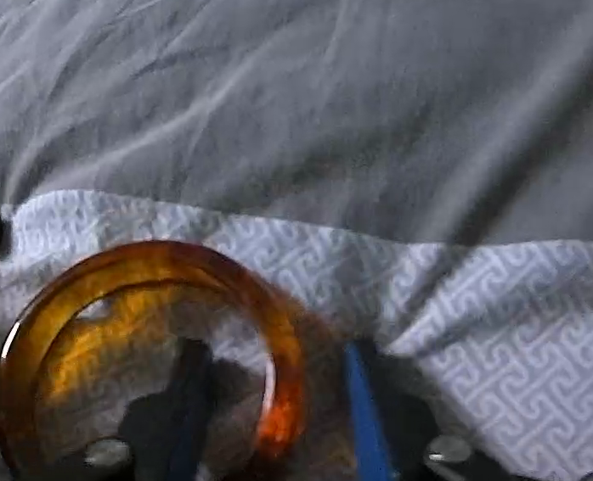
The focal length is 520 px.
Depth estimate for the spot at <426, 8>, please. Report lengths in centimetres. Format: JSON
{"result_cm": 16.5}

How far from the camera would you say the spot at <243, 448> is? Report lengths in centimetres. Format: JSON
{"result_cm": 10.1}

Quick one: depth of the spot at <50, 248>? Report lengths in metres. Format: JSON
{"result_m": 0.132}

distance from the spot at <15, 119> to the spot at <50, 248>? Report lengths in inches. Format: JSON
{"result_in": 2.7}

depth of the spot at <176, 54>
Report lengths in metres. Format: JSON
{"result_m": 0.170}

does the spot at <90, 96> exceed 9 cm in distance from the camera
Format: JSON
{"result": true}

